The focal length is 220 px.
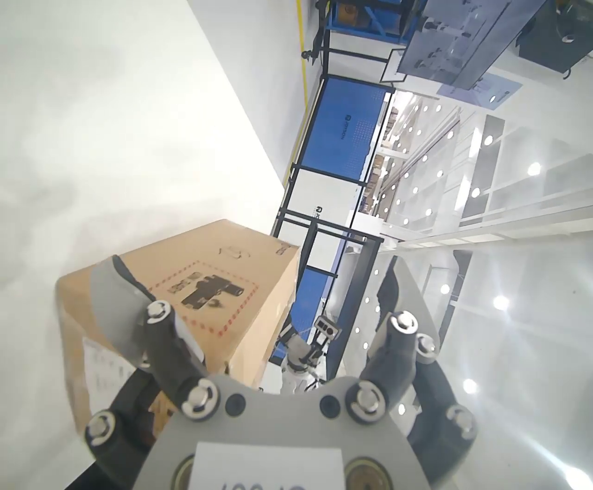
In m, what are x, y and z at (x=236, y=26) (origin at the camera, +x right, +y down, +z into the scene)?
(-0.270, -1.289, 1.213)

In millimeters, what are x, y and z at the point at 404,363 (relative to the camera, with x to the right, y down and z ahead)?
(39, 37, 70)

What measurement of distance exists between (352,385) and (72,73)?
238 mm

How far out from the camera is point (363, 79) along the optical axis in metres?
3.117

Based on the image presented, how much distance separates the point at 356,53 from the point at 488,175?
4.106m

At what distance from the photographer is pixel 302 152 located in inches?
129.70

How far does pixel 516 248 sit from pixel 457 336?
2285mm

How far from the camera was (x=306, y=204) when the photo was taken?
3.278 metres

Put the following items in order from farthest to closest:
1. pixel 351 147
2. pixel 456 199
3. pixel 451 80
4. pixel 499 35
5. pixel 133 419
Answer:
pixel 456 199 → pixel 351 147 → pixel 451 80 → pixel 499 35 → pixel 133 419

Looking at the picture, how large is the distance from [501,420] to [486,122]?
229.46 inches

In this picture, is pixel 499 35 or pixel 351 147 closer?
pixel 499 35

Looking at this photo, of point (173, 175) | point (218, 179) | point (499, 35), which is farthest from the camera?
point (499, 35)

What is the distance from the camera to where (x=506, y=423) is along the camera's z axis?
3548 mm

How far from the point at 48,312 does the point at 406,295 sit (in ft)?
0.838

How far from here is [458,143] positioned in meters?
5.028

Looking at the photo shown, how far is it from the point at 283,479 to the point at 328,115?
382.9 centimetres

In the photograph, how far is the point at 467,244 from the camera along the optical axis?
17.218 feet

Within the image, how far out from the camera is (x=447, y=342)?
5.171 m

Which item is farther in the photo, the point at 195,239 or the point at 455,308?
the point at 455,308

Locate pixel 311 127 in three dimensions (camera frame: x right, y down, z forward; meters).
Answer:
(0.420, -1.801, 3.270)

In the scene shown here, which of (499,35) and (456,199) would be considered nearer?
(499,35)

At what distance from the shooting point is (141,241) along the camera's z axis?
24.5cm

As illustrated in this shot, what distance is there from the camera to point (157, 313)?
8.0 cm
